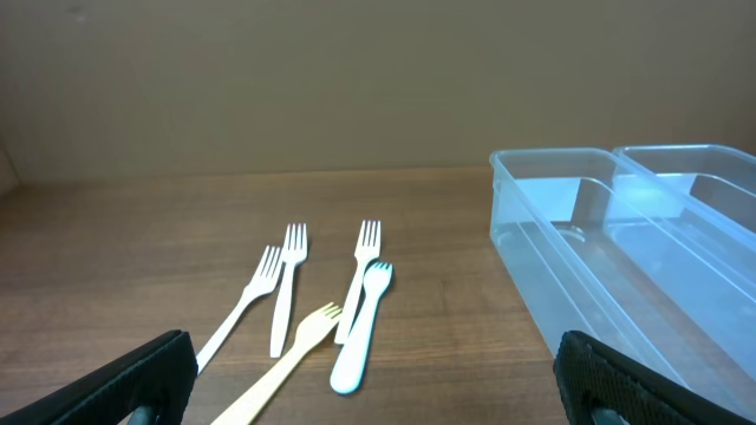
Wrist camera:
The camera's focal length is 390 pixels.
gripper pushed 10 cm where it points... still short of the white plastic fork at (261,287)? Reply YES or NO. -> YES
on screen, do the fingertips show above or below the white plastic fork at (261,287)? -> Below
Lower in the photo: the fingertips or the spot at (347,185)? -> The fingertips
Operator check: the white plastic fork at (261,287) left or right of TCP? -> Left
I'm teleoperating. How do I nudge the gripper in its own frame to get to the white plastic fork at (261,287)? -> Left: 11.6 cm, down: 15.9 cm and forward: 23.5 cm
